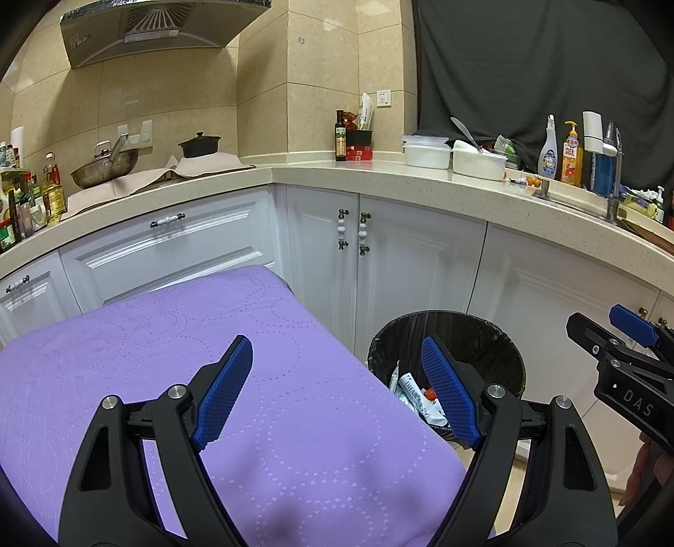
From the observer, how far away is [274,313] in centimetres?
37.7

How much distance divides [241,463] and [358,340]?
0.728m

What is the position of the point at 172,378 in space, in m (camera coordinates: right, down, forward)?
(-0.201, 0.129, 0.249)

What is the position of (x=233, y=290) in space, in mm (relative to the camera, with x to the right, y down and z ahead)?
(-187, 32, 434)

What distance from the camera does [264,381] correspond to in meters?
0.260

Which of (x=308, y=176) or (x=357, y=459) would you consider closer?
(x=357, y=459)

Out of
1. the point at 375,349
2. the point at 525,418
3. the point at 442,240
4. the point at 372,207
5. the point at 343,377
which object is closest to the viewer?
the point at 525,418

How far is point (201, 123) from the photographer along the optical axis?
1.061m

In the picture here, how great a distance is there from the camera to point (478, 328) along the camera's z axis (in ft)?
1.491

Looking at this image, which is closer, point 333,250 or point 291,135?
point 333,250

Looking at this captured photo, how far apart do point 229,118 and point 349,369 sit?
4.721ft

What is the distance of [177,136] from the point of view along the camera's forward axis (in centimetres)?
99.7

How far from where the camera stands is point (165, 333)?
0.321 metres

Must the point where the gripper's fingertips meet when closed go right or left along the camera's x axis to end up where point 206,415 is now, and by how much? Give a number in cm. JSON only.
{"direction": "left", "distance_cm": 4.1}

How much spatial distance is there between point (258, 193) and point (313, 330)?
69.6 centimetres

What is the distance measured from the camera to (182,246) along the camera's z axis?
2.404 feet

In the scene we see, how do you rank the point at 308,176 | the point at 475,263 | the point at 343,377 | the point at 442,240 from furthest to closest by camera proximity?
the point at 308,176 > the point at 442,240 > the point at 475,263 > the point at 343,377

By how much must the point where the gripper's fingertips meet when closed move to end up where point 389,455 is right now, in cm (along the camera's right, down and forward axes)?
(4.4, 12.6, 5.3)

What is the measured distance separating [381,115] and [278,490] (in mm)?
1352

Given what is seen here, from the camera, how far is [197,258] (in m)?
0.786

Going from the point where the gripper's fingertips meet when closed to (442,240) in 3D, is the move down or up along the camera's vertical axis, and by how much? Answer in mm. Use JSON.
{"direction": "up", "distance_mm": 105}

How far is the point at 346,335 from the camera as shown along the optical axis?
3.013 feet

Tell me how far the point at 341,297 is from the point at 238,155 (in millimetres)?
1029

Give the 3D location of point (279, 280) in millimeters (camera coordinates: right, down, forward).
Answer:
(-111, 14, 480)

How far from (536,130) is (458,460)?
1105 millimetres

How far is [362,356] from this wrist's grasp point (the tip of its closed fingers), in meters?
0.820
